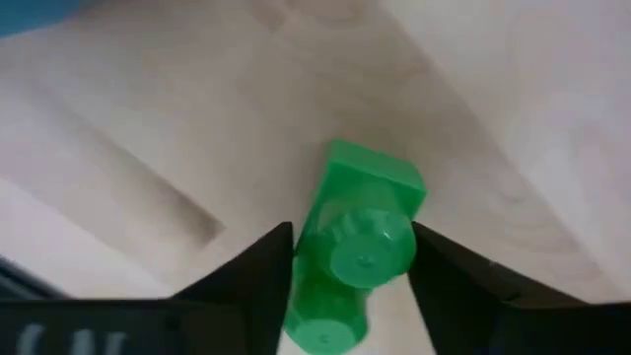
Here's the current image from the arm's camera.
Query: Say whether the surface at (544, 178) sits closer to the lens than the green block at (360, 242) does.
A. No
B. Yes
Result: A
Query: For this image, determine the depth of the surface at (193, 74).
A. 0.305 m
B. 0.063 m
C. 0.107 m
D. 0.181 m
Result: C
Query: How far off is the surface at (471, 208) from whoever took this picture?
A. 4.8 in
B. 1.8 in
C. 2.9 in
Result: A
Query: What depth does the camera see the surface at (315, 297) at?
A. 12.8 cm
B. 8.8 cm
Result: B
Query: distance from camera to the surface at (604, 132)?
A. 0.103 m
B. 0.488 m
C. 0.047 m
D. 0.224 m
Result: A
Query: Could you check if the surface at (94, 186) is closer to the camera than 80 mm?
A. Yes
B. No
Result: B
